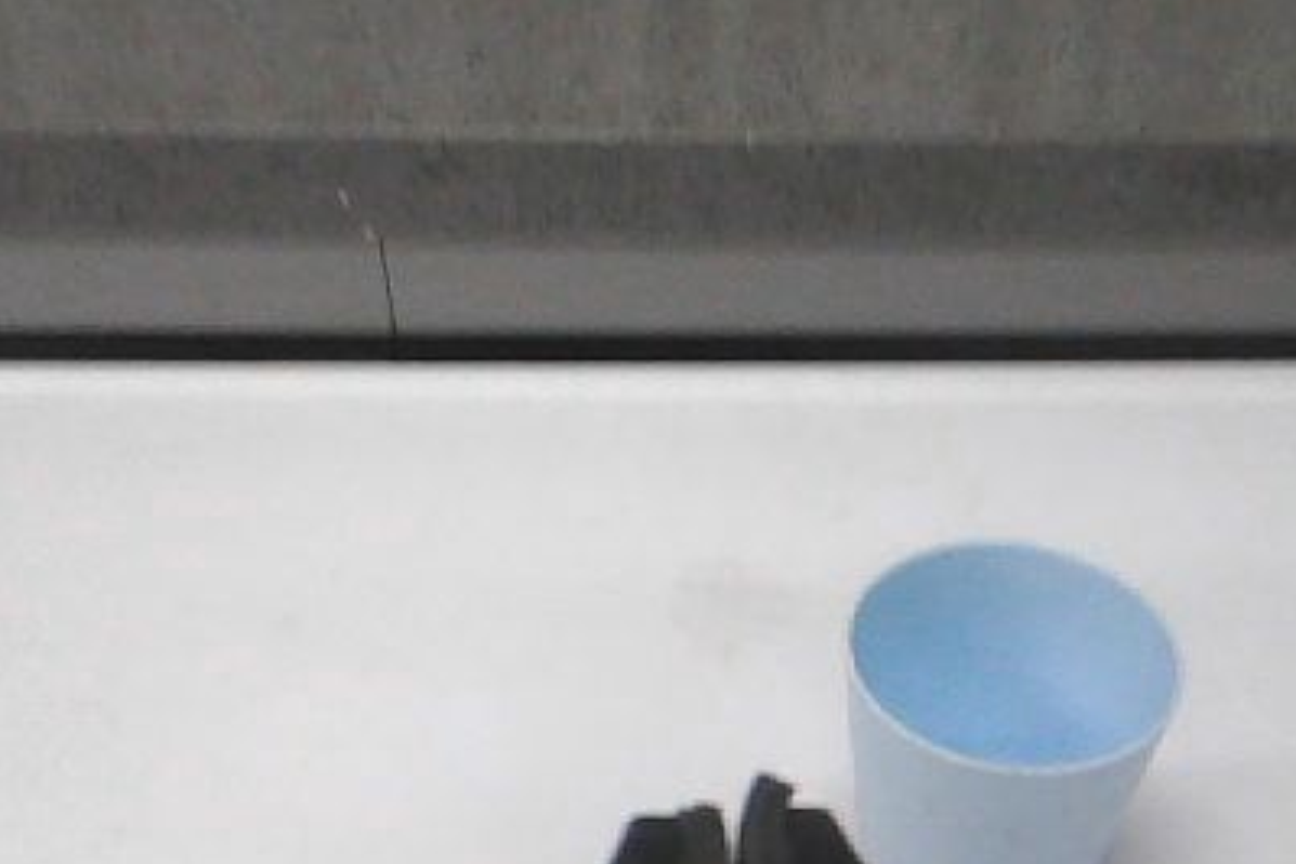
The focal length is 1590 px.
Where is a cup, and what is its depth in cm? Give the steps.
Location: (1008, 670)
Edges: (852, 678), (1126, 805)
Size in pixels = √((1126 - 852)² + (805 - 678)²) = 302 px
Real size ≈ 7.3 cm
Distance = focal length · real size / size in pixels = 1590 · 7.3 / 302 = 38.4 cm
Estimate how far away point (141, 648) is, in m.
0.47
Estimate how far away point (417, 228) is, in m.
0.55
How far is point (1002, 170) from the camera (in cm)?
53.9
